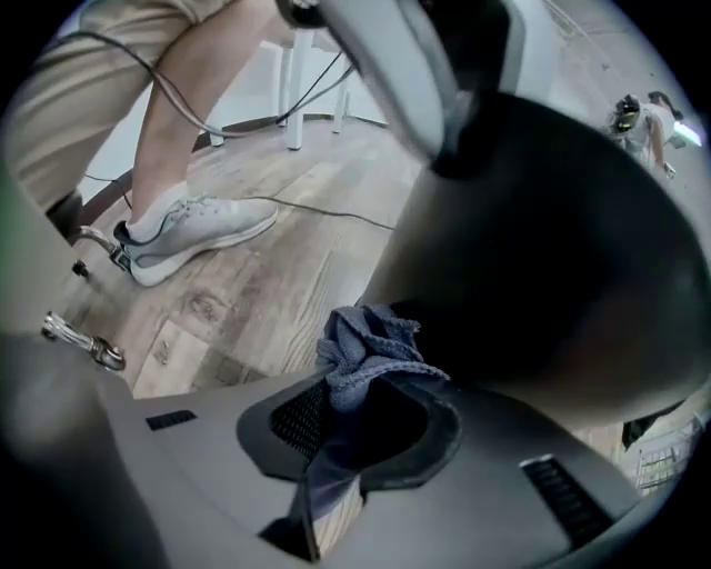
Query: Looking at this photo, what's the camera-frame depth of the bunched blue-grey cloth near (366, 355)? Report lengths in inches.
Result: 3.9 inches.
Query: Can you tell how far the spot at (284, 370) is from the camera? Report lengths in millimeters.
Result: 188 millimeters.
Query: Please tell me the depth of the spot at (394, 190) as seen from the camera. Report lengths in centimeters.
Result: 55.8 centimeters.
